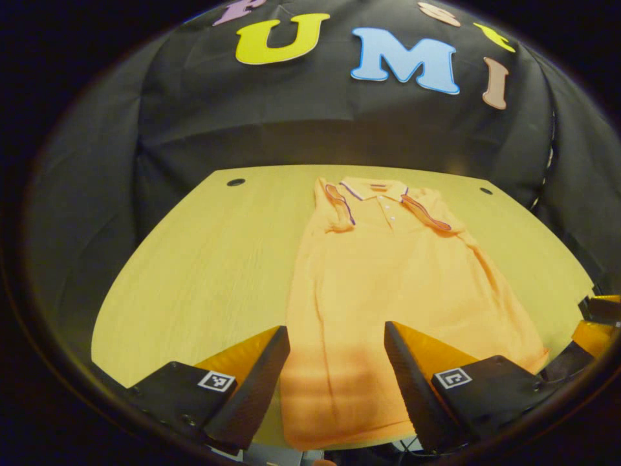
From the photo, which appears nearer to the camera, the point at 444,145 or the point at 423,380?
the point at 423,380

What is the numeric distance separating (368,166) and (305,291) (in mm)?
583

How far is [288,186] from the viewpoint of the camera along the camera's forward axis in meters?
0.56

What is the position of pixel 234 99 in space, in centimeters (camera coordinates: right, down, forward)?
(-27.3, -50.3, 52.2)

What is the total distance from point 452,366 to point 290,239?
0.32m

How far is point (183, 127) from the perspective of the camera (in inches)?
23.11

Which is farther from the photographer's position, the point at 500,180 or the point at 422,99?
the point at 500,180

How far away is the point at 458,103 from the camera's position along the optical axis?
0.43 m

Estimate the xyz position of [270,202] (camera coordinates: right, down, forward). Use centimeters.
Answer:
(-9.5, -8.2, 48.1)

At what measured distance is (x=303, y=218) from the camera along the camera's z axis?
41.4 cm

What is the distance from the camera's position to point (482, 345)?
15.3 cm

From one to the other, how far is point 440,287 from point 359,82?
653 mm

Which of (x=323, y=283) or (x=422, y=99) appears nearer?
(x=323, y=283)

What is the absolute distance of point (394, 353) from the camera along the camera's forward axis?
0.327 feet

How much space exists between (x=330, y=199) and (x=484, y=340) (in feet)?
1.37

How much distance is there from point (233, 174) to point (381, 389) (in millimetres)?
740

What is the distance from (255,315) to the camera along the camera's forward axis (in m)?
0.23

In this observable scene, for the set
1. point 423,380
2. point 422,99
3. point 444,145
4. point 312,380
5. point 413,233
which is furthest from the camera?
point 444,145

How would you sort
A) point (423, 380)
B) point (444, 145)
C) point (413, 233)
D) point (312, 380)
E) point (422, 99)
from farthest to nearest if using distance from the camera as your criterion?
point (444, 145) > point (422, 99) > point (413, 233) > point (312, 380) > point (423, 380)

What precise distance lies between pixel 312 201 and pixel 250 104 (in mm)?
456

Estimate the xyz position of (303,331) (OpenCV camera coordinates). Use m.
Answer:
(-0.012, 0.128, 0.213)

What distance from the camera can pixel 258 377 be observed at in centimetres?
7.4

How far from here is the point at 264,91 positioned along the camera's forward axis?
50.4cm
